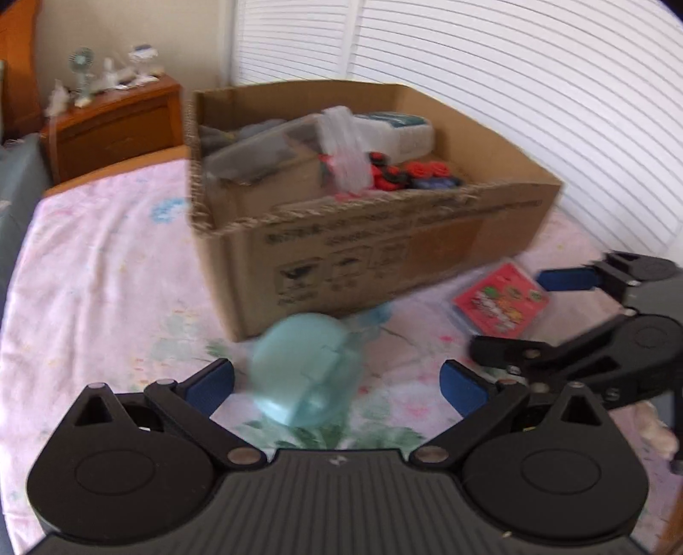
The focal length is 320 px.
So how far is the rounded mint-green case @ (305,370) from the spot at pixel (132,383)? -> roughly 9.4 cm
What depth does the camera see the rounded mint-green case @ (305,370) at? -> roughly 13.4 cm
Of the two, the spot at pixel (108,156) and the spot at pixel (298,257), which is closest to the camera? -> the spot at pixel (298,257)
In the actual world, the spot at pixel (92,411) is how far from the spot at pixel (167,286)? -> roughly 12.5 cm
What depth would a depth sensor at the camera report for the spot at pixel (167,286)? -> roughly 18.1 cm
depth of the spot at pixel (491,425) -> roughly 6.8 cm
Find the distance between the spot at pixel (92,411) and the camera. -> roughly 6.7 cm
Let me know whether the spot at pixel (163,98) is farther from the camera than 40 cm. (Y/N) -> Y
